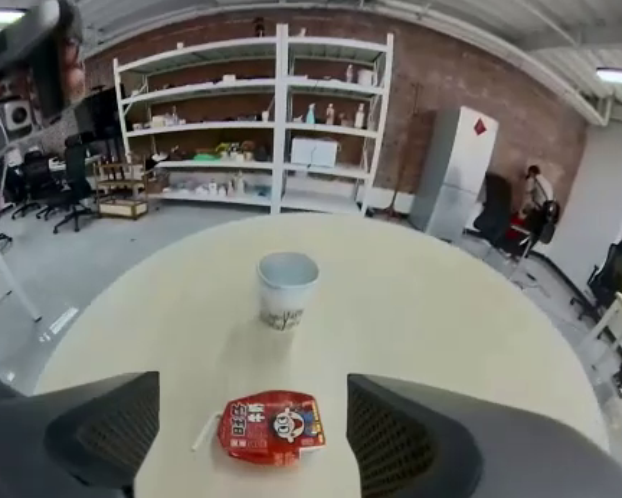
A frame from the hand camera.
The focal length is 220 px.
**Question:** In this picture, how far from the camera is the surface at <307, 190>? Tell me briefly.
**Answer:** Close to 3.09 meters.

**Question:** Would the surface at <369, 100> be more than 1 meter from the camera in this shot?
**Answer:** Yes

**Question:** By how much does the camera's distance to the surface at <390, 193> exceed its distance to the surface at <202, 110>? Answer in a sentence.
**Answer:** My estimate is 0.84 meters.

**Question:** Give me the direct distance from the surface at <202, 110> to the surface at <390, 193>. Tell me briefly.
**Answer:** ~2.82 meters

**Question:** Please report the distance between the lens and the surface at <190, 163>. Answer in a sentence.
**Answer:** It's roughly 2.25 meters from the lens.

